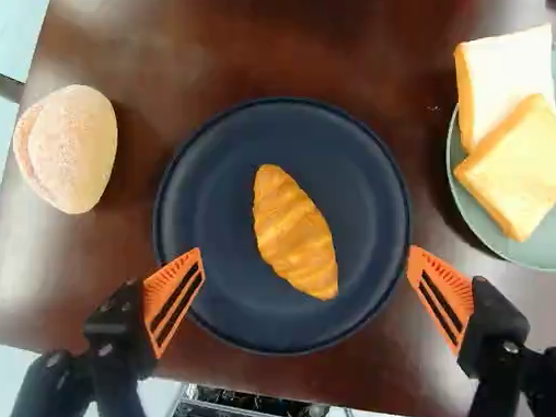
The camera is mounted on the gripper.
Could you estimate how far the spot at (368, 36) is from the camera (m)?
approx. 0.270 m
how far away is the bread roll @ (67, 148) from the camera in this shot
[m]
approx. 0.226 m
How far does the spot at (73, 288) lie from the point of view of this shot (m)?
approx. 0.284 m
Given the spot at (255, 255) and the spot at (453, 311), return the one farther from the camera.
the spot at (255, 255)
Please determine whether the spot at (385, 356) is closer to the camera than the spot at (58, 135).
no
